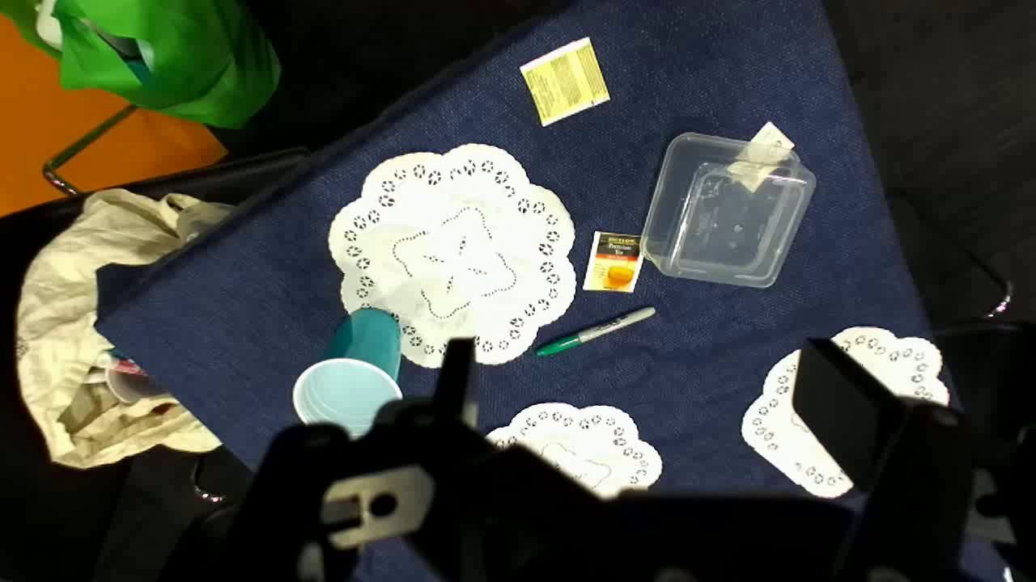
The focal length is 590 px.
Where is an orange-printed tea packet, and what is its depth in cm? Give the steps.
Location: (614, 263)
Edges: (611, 291), (616, 233)
Size in the image = √((616 - 611)² + (291 - 233)²) = 58 px
Real size ≈ 6.3 cm
Distance = focal length · real size / size in the image = 590 · 6.3 / 58 = 64.1 cm
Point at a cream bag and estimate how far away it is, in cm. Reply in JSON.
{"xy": [69, 315], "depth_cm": 72.8}
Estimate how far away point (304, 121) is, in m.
1.281
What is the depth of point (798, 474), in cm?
77.3
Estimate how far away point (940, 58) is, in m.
1.334
